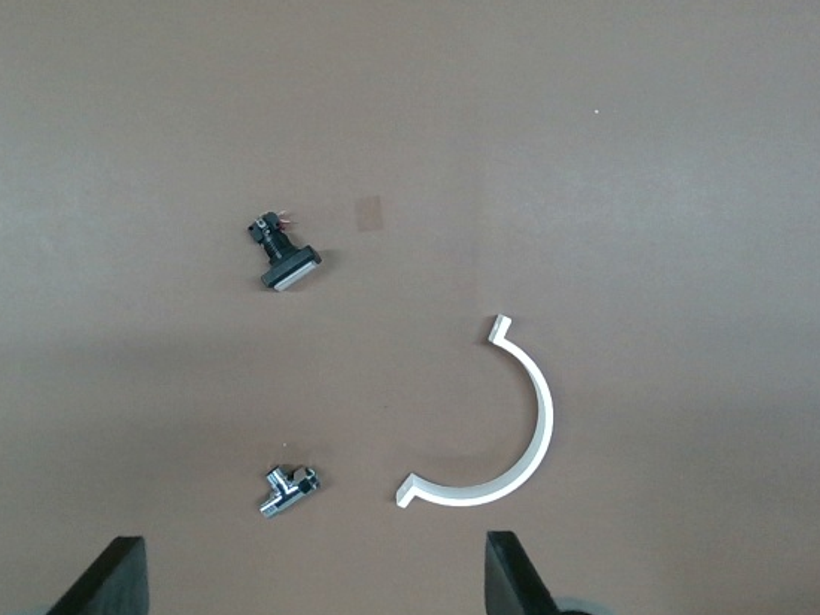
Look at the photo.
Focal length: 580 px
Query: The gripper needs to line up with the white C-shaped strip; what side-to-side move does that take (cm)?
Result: Right: 12 centimeters.
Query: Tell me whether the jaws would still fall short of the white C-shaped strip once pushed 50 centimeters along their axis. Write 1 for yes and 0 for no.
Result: 0
